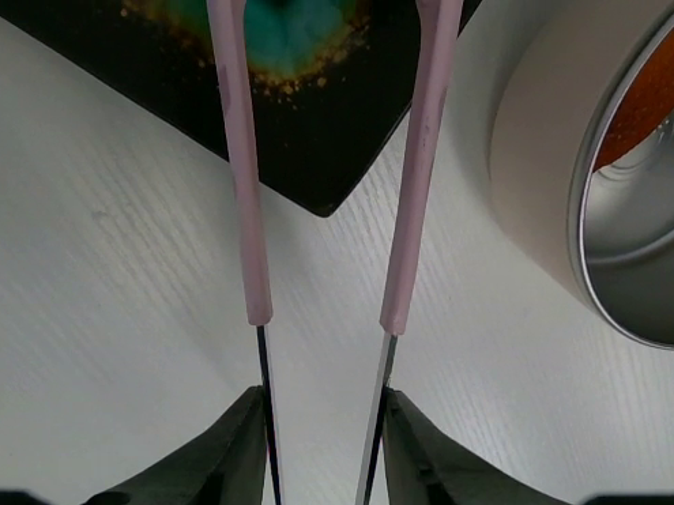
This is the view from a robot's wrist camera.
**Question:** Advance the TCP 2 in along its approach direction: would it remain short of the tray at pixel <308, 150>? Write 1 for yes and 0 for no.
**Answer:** 1

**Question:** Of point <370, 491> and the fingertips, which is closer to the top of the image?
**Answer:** the fingertips

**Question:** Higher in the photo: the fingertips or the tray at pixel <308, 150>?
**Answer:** the tray at pixel <308, 150>

